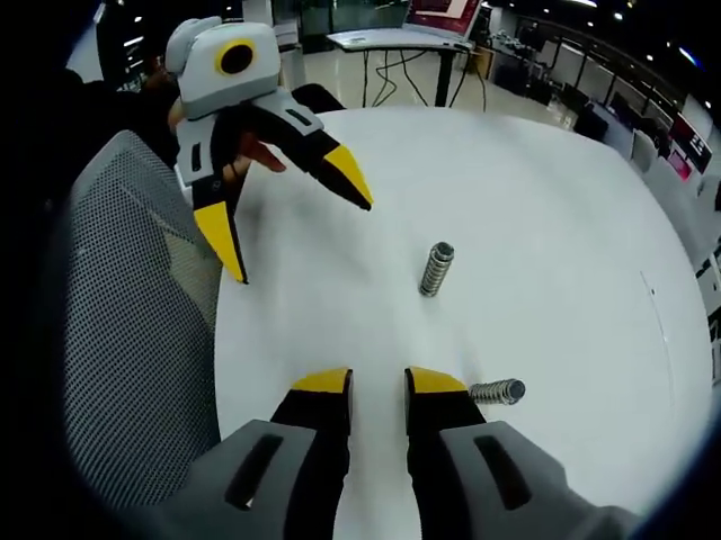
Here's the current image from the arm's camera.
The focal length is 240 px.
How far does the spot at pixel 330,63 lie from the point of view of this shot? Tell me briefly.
Maybe 109.8 inches.
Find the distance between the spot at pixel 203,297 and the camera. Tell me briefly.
Estimated at 8.0 inches.
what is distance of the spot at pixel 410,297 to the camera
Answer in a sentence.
It's about 7.5 inches away.
